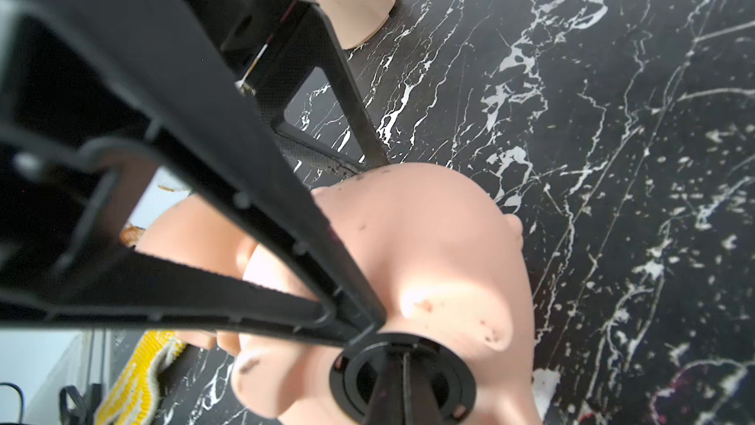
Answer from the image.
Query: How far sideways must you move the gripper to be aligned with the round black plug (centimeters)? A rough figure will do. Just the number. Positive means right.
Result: -2
